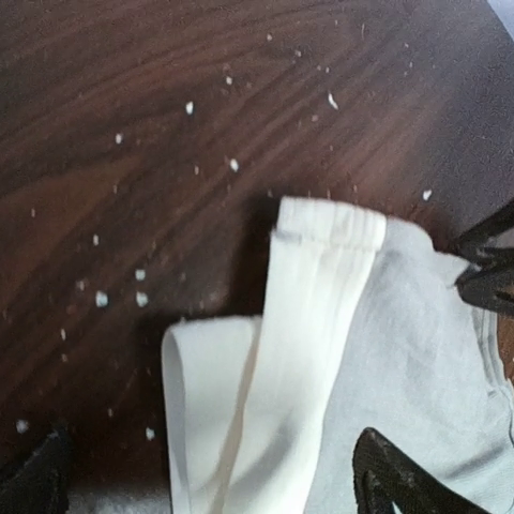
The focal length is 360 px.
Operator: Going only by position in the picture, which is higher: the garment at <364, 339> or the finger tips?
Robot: the garment at <364, 339>
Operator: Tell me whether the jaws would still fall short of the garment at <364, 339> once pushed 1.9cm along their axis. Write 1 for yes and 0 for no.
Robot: 1
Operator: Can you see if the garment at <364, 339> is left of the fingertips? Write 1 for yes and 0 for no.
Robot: 0
